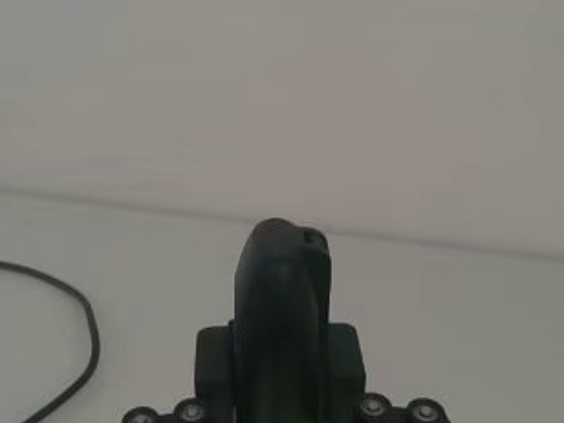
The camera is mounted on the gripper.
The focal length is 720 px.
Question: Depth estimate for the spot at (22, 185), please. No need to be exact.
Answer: 63 cm

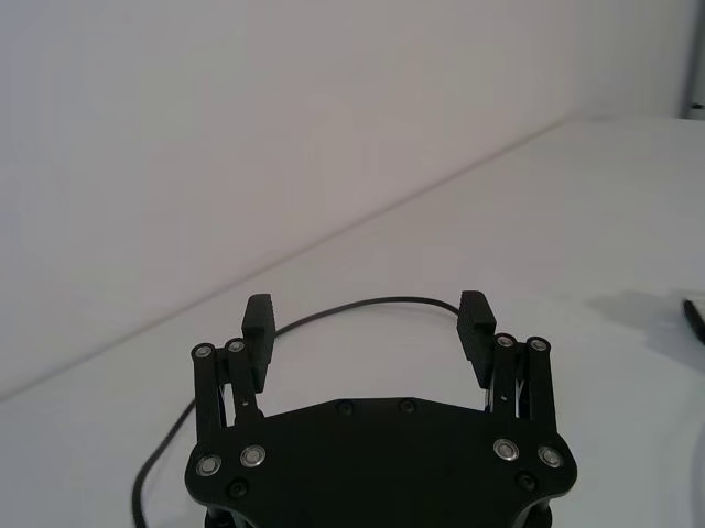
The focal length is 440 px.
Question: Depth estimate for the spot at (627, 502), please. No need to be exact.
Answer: 22 cm

